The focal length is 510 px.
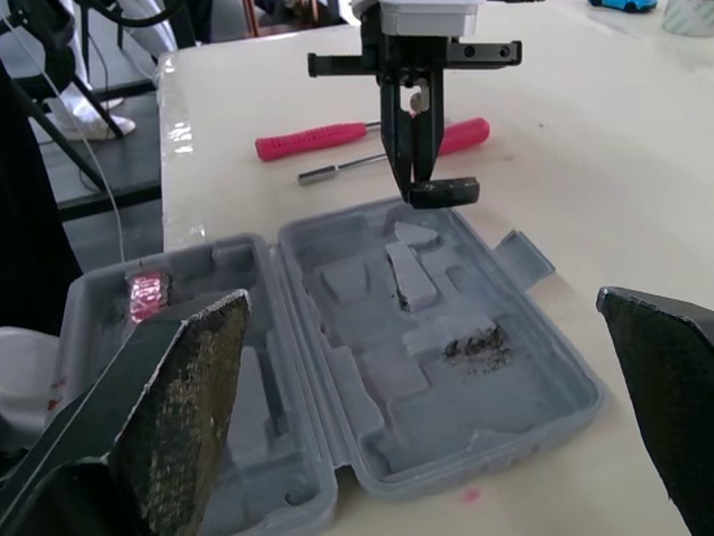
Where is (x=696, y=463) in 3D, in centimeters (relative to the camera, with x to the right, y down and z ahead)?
(4.8, 2.8, 6.9)

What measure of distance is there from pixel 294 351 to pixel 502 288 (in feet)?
0.396

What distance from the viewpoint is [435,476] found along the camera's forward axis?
20.7 centimetres

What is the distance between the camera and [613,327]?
0.311 feet

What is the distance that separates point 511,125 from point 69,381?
1.324ft

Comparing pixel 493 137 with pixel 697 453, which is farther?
pixel 493 137

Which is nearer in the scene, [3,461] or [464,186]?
[464,186]

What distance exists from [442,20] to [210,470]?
0.683ft

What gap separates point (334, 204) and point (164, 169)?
180 millimetres

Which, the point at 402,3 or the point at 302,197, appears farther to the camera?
the point at 302,197

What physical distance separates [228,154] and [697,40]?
1.947ft

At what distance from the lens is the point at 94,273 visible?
0.330 meters

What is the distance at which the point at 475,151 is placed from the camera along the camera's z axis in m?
0.436

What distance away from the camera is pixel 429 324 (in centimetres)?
27.9

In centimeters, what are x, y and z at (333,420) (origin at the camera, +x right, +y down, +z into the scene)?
(-1.1, 6.9, 23.0)

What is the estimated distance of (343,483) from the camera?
223mm

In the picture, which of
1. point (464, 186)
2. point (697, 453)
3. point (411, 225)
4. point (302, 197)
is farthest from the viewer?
point (302, 197)

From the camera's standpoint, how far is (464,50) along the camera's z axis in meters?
0.269

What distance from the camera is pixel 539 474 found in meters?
0.215

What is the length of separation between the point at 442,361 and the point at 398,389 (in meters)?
0.029

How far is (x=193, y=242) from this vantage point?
375 millimetres

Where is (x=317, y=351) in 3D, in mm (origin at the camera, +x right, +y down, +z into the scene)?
(-20, 43, 260)

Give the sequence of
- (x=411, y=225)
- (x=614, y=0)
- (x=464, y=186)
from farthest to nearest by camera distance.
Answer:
1. (x=614, y=0)
2. (x=411, y=225)
3. (x=464, y=186)
